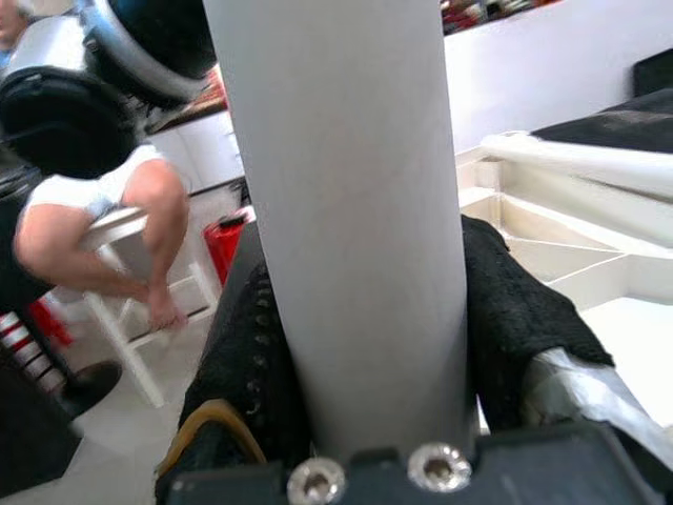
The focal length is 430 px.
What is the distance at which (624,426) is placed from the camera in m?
0.06

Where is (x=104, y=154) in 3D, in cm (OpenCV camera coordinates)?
(-13.3, -5.4, 24.4)

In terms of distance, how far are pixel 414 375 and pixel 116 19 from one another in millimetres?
233

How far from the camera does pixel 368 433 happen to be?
0.223ft

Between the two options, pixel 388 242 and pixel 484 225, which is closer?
pixel 388 242

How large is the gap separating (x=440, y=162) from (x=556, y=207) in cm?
34.5

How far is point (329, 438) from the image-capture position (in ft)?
0.23

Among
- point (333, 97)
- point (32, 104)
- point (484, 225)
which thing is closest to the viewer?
point (333, 97)

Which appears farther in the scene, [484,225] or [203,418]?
[484,225]

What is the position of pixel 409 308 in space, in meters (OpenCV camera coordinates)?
(0.010, 0.009, 0.060)

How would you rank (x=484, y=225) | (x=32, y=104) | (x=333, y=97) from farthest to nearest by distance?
(x=32, y=104), (x=484, y=225), (x=333, y=97)

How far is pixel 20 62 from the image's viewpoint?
0.21 m

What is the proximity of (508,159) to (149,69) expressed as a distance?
0.34m

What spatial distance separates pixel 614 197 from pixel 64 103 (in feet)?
1.19

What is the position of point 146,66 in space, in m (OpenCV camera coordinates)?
(-0.095, -0.091, 0.213)

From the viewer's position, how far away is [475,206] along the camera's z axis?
0.43m

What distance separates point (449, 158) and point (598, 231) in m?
0.32

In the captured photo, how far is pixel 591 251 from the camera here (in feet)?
1.03

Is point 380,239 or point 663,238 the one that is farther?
point 663,238

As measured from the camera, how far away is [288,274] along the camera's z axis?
0.205 feet

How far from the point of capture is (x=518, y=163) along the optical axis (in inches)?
16.23

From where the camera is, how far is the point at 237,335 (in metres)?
0.07
